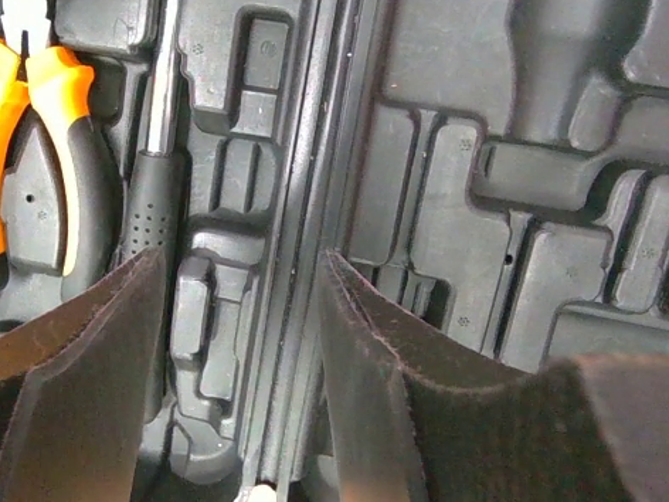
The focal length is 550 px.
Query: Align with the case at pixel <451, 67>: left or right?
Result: Right.
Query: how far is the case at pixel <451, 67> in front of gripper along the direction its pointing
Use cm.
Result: Approx. 5.8 centimetres.
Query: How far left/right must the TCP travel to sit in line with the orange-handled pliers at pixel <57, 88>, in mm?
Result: Left by 61 millimetres.
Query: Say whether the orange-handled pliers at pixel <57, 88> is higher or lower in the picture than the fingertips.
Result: Higher.
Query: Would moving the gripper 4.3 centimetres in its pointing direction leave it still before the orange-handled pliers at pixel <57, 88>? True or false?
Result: True.
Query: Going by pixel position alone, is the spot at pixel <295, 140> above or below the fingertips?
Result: Above.
